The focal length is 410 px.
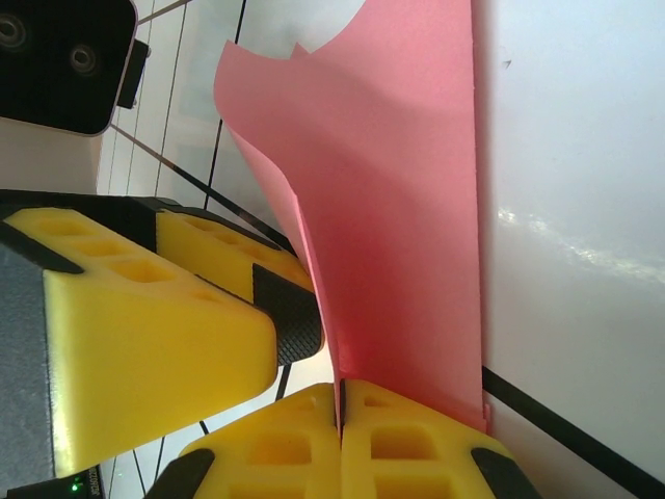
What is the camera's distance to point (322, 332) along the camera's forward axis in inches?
4.24

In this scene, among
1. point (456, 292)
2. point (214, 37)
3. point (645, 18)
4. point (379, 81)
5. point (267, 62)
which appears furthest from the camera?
point (214, 37)

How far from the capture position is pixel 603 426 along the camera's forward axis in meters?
0.062

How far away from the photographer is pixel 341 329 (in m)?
0.110

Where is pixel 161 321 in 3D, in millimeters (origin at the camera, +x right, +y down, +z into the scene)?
(-29, 12, 70)

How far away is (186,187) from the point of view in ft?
0.757

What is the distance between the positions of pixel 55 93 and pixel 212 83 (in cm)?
10.8

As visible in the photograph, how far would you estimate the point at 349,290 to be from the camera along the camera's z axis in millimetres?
108

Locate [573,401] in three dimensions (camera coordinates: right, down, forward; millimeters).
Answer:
(39, 24, 66)

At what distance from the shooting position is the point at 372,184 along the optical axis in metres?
0.104

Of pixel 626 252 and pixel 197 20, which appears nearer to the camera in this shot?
pixel 626 252

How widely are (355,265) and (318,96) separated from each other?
0.055 m

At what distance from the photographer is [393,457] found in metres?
0.072

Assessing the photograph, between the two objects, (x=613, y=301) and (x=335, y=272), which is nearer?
(x=613, y=301)

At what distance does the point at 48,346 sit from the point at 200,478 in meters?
0.032

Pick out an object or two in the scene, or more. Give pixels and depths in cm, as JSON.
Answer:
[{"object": "paper", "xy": [405, 209], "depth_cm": 9.5}]

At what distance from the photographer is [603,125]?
0.065 m

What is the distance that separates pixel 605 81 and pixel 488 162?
0.022m
